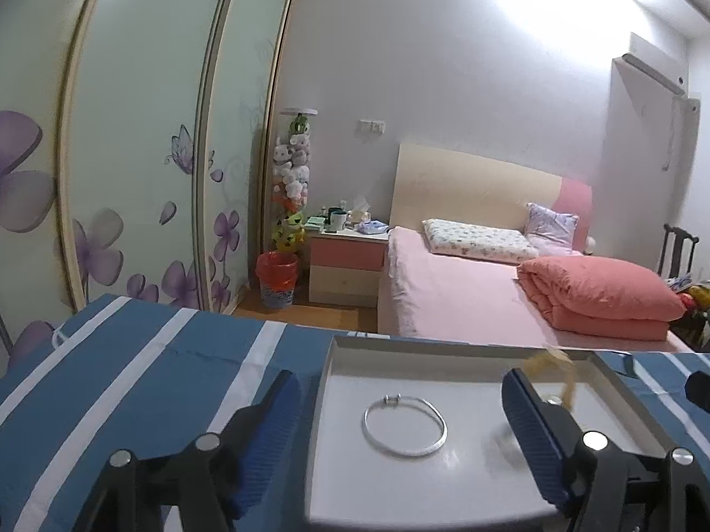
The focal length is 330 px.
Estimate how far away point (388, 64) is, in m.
1.797
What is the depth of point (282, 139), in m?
1.793
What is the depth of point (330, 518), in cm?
14.9
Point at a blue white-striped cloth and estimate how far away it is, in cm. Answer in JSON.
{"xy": [142, 376], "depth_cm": 25.1}
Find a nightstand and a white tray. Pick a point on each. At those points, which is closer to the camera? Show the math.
Nightstand: at (347, 262), depth: about 192.9 cm
White tray: at (476, 481), depth: about 22.2 cm
Compare the depths: 22.2 < 192.9
Closer: white tray
